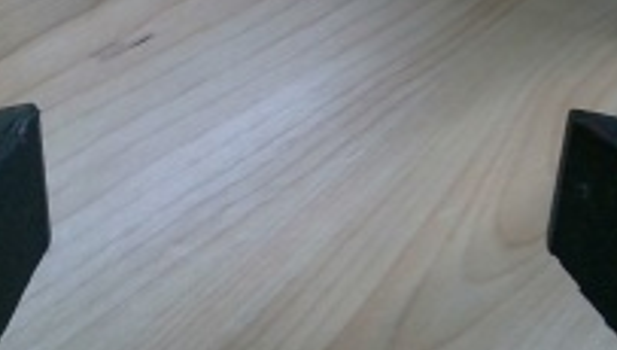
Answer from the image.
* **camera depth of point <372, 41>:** 206 mm.
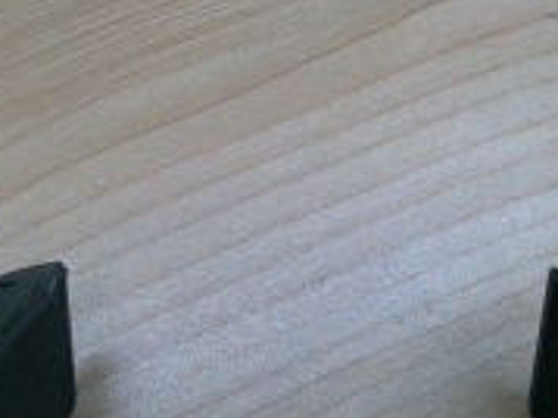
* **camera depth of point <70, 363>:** 89 mm.
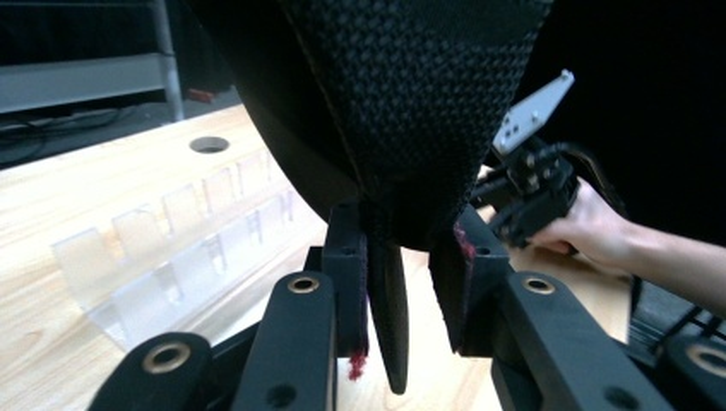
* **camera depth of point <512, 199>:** 348 mm.
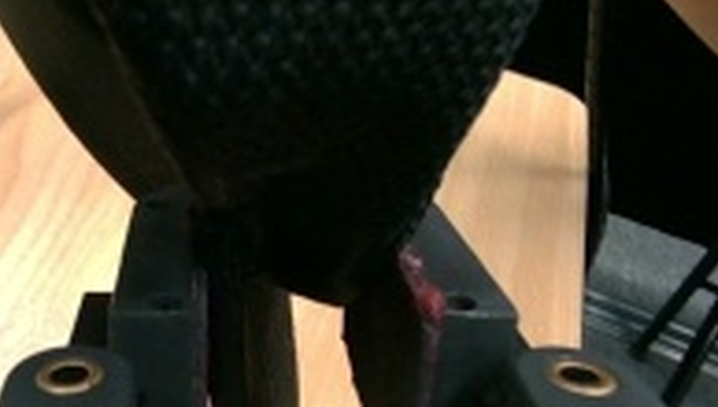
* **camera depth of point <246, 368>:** 86 mm.
